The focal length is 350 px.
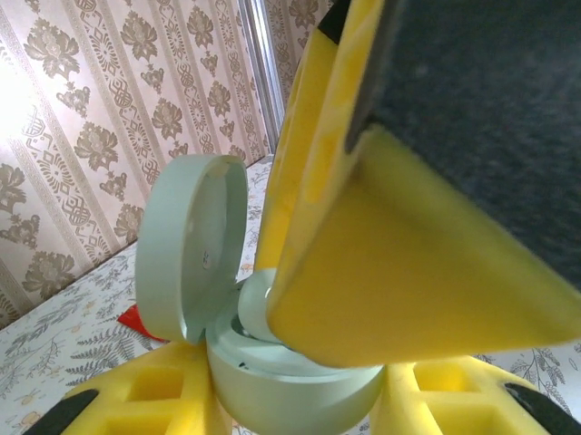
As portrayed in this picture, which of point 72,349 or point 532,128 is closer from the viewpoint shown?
point 532,128

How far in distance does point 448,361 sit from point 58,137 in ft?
1.850

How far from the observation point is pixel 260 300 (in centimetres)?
7.1

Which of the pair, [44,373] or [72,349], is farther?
[72,349]

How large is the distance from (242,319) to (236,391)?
0.043 feet

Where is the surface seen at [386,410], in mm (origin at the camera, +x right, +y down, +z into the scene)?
(17, 35, 63)

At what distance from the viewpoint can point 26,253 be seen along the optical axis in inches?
18.32

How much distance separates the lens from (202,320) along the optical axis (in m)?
0.075

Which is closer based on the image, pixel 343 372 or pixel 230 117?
pixel 343 372

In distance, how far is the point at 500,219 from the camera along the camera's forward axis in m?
0.032

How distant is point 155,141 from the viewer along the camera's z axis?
615 millimetres

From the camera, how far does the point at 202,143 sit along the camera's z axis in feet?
2.318

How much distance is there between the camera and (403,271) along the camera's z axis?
3.6 cm

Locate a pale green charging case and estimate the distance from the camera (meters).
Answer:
[290, 384], 0.058 meters

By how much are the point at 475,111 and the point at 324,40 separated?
0.059 metres

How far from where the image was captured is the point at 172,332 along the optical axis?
63 millimetres

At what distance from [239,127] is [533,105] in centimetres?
79.5

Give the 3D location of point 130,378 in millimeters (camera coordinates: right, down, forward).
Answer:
(-30, 29, 64)
